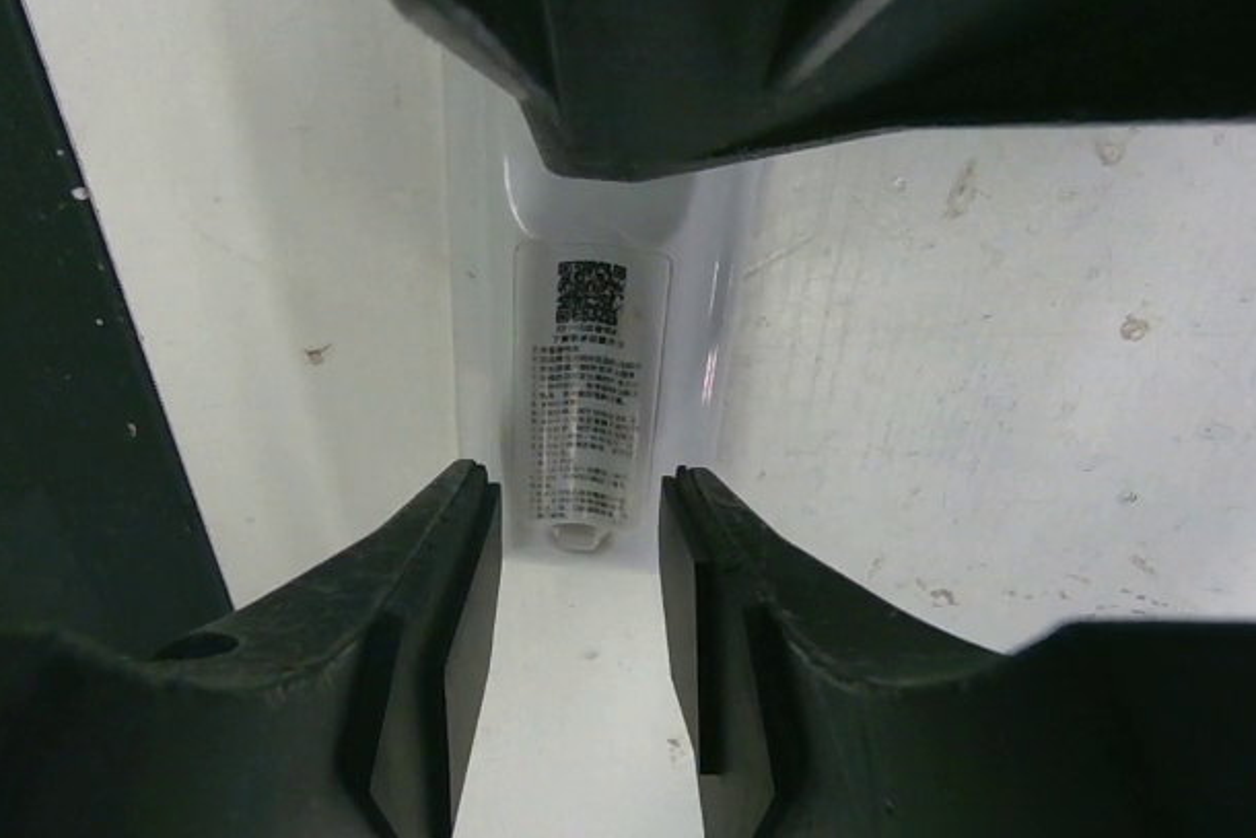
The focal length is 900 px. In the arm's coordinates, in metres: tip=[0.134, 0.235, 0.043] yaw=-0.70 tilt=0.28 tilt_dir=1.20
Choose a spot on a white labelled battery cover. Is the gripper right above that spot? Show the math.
White labelled battery cover: at (591, 289)
Where the gripper would land: (582, 450)
Error right in the picture ≈ 0.001 m
Error up in the picture ≈ 0.031 m
Picture right, in the arm's axes = (cos(yaw), sin(yaw)) = (cos(-0.70), sin(-0.70)) = (0.765, -0.644)
Picture up, in the arm's axes = (-sin(yaw), cos(yaw)) = (0.644, 0.765)
Move = error right · picture right + error up · picture up = 0.001 · (0.765, -0.644) + 0.031 · (0.644, 0.765) = (0.021, 0.023) m
Target = tip + move = (0.134, 0.235) + (0.021, 0.023) = (0.155, 0.258) m
Length of the move = √(0.021² + 0.023²) = 0.031 m
Lined up (within 0.02 m)? 0.031 ≥ 0.02, so no
